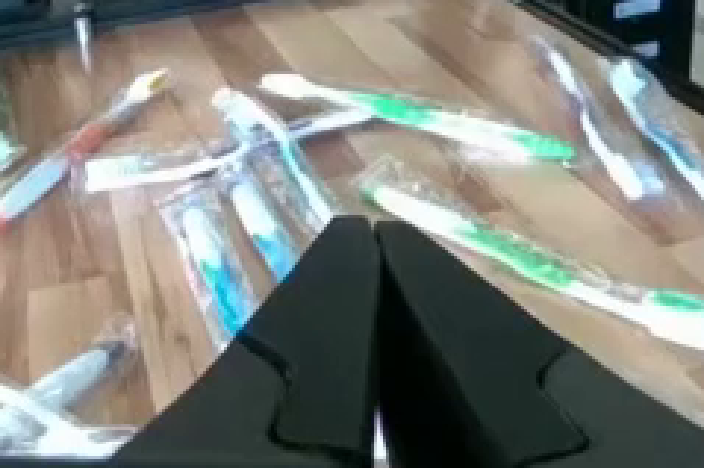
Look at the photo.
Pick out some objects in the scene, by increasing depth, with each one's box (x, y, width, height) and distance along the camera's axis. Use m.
wrapped toothbrush: [159, 188, 97, 162]; 0.462 m
wrapped toothbrush: [218, 165, 82, 118]; 0.475 m
wrapped toothbrush: [533, 35, 136, 168]; 0.492 m
wrapped toothbrush: [259, 74, 318, 91]; 0.505 m
wrapped toothbrush: [80, 109, 291, 85]; 0.513 m
wrapped toothbrush: [212, 88, 124, 147]; 0.546 m

